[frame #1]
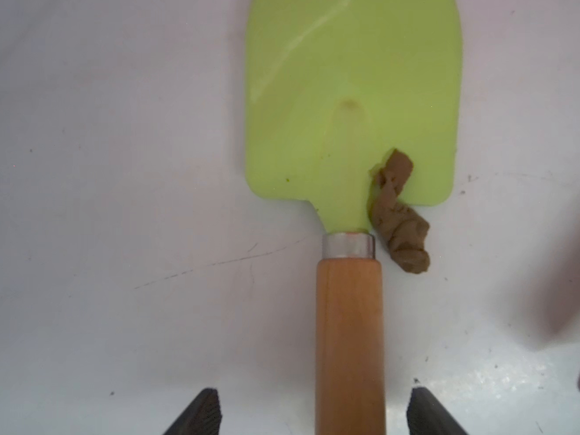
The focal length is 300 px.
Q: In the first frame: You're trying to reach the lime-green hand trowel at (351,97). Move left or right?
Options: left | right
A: right
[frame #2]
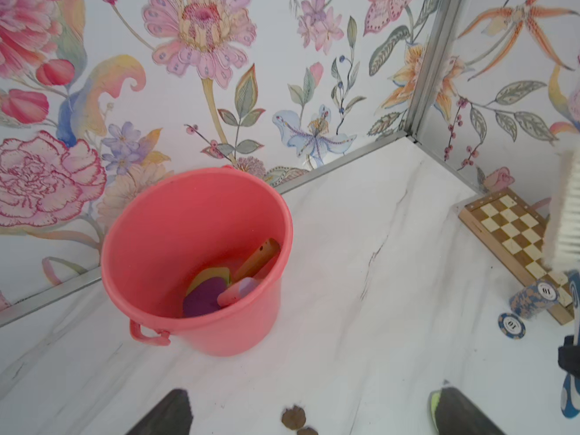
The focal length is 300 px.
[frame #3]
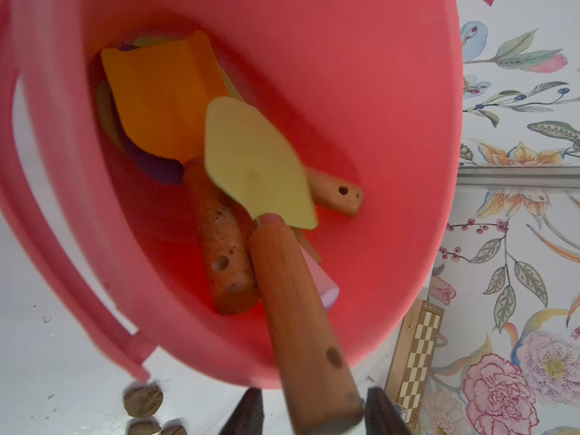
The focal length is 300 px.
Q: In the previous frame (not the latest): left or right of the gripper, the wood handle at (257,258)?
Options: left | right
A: left
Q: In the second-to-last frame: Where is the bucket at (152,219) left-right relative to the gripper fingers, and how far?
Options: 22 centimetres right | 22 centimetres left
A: 22 centimetres left
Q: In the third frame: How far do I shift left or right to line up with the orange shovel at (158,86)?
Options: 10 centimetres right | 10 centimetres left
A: 10 centimetres left
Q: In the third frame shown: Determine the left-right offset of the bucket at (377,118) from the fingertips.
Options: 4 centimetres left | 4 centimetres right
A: 4 centimetres right
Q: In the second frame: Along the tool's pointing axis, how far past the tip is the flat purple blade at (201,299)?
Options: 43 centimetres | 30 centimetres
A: 30 centimetres
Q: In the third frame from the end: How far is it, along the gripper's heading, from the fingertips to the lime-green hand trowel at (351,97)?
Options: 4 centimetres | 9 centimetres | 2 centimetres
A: 4 centimetres
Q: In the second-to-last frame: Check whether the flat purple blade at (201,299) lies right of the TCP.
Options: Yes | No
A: No
